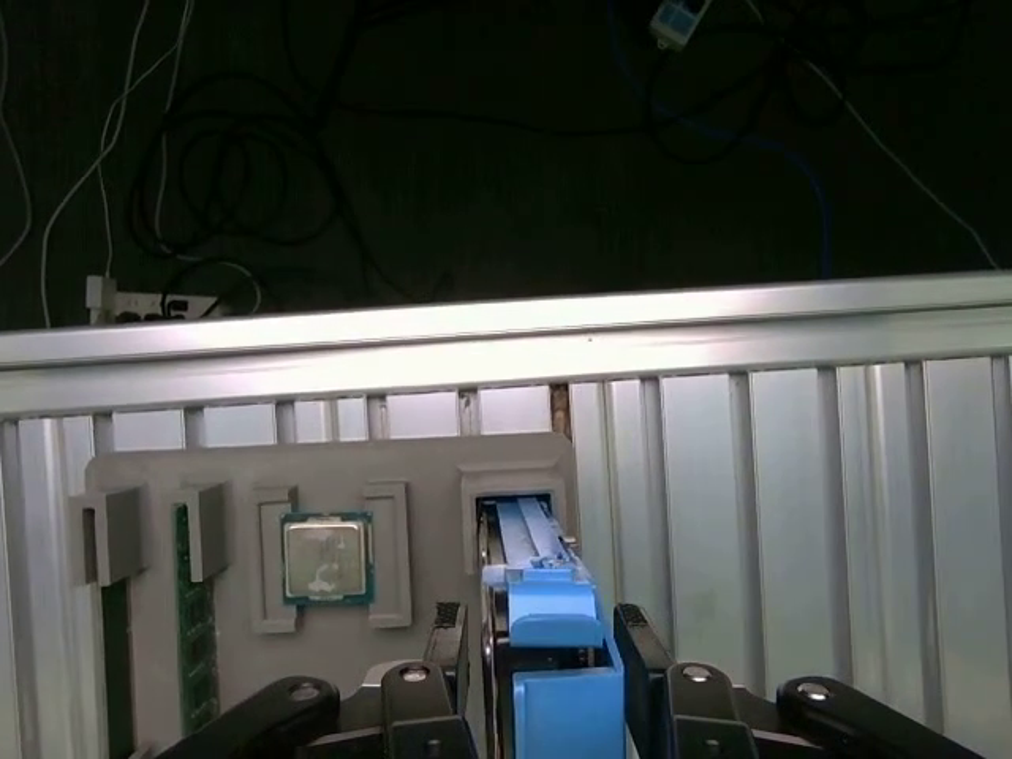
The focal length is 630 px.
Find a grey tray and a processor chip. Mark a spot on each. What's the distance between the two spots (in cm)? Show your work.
Grey tray: at (160, 476), depth ≈ 26.1 cm
Processor chip: at (328, 557), depth ≈ 25.0 cm
Gap across the image ≈ 8.0 cm
Depth gap = 26.1 − 25.0 = 1.1 cm
Distance = √(gap across the image² + depth gap²) = √(8.0² + 1.1²) = 8.1 cm
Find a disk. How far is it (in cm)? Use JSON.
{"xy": [530, 539], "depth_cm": 17.7}
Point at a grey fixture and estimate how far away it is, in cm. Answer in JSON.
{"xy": [239, 476], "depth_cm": 26.1}
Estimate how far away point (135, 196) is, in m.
1.092
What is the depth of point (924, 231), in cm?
109.9
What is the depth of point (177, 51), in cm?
108.7
